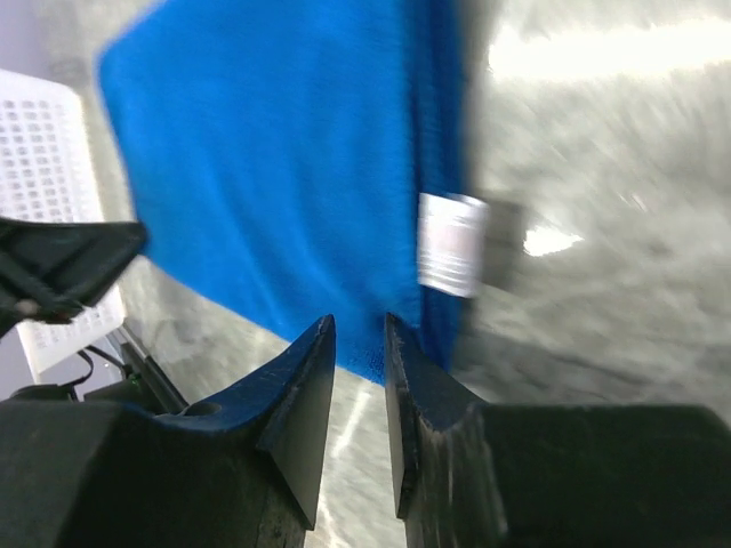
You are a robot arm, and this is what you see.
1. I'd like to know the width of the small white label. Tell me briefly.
Something like 0.7 in.
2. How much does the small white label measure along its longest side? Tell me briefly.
Roughly 1.0 in at its longest.
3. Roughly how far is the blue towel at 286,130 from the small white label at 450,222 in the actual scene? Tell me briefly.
The distance is about 3.5 in.
